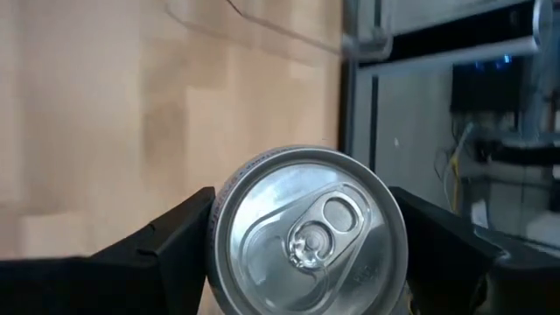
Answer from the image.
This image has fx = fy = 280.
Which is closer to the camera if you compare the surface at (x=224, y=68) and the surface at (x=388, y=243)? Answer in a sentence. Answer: The surface at (x=388, y=243) is in front.
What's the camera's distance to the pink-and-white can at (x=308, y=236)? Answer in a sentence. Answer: That's 8.2 centimetres.
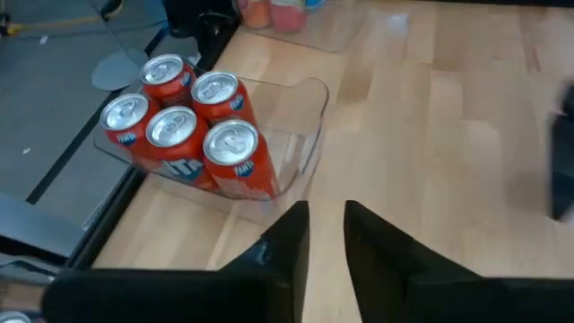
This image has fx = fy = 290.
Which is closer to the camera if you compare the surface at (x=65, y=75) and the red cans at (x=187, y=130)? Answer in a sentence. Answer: The red cans at (x=187, y=130) is in front.
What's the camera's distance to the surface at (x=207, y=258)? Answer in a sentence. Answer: That's 35.4 centimetres.
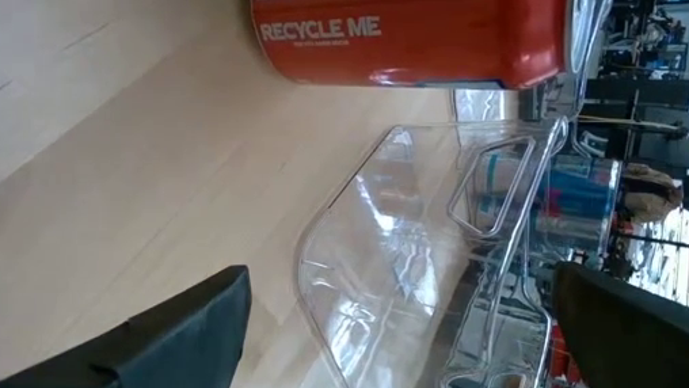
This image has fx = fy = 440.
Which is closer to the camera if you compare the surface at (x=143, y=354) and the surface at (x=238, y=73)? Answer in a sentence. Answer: The surface at (x=143, y=354) is in front.
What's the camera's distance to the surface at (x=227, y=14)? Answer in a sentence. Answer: That's 18.5 centimetres.
